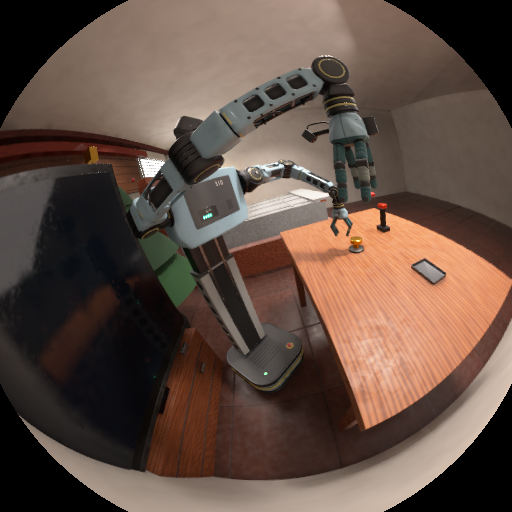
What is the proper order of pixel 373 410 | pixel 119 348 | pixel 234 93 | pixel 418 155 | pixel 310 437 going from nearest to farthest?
pixel 373 410, pixel 119 348, pixel 310 437, pixel 234 93, pixel 418 155

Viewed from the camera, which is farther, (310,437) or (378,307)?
(310,437)

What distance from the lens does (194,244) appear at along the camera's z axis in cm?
53.6

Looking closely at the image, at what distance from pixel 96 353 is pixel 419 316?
107.2 centimetres

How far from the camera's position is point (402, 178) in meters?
4.02

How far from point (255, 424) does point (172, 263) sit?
133.8cm

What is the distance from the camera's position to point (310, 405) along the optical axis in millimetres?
750

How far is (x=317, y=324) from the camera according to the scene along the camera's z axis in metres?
1.35

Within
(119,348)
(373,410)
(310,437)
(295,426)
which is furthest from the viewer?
(295,426)

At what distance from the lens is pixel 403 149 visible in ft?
11.35

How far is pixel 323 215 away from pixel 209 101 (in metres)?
2.80

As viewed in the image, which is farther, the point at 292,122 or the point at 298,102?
the point at 292,122

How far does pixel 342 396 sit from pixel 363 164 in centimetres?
120.6

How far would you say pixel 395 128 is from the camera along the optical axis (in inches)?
128.99

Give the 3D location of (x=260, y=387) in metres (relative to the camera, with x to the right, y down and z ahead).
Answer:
(0.027, 0.800, 0.837)

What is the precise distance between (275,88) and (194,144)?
17.1cm

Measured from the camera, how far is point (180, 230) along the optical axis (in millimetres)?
504

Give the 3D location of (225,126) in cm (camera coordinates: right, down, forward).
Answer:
(-4.8, -20.3, 21.5)

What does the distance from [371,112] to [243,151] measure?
14.370 ft

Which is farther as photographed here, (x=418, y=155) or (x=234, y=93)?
(x=418, y=155)

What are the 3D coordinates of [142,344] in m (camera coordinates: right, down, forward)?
(-0.508, 0.396, 0.584)

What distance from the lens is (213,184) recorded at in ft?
1.75

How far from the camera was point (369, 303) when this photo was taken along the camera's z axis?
487 millimetres
